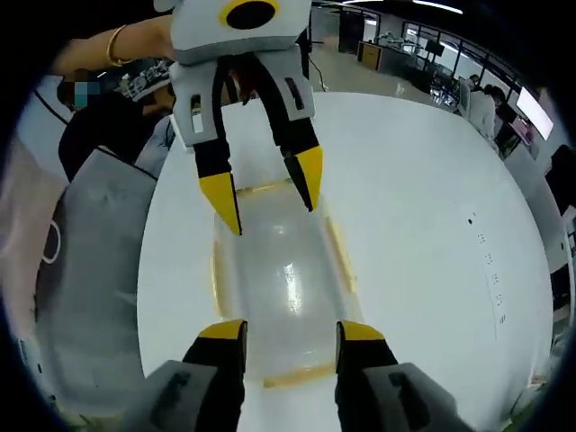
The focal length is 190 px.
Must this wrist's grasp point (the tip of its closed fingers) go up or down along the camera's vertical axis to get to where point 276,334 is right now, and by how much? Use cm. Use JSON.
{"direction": "down", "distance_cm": 6.1}

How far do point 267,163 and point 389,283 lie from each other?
0.858 feet

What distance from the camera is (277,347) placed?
181 millimetres

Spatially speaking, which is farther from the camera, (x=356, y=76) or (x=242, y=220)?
(x=356, y=76)

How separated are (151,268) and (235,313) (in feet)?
0.51

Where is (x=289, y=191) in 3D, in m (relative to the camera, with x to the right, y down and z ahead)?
(0.000, -0.057, 0.277)

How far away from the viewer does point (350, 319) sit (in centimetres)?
19.1

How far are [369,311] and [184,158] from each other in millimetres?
429

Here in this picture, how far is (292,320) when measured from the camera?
19.5 centimetres

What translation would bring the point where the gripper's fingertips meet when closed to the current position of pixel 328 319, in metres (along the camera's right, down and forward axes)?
(0.032, 0.045, 0.066)

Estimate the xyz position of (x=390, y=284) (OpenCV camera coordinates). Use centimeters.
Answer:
(12.5, 6.8, 20.5)

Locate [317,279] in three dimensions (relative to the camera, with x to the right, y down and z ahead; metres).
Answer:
(0.032, 0.058, 0.216)

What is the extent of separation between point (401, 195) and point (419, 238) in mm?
78

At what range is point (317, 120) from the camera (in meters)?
0.37

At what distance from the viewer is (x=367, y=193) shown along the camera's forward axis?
0.885ft

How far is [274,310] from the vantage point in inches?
7.93

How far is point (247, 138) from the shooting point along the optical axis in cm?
35.0

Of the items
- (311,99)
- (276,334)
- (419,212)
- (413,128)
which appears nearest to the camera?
(311,99)

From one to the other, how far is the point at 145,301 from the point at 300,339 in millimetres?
226

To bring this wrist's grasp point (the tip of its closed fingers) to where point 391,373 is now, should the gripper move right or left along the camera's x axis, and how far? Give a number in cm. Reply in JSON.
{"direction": "right", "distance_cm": 2.7}

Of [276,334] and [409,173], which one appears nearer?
[276,334]

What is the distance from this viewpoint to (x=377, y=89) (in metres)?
2.15

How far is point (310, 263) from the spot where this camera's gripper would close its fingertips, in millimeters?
100

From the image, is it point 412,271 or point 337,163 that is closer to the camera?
point 412,271

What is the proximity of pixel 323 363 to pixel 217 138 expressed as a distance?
23.0 centimetres

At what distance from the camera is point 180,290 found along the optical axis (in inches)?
8.44

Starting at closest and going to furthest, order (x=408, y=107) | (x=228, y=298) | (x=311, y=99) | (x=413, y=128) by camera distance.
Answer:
1. (x=311, y=99)
2. (x=228, y=298)
3. (x=413, y=128)
4. (x=408, y=107)
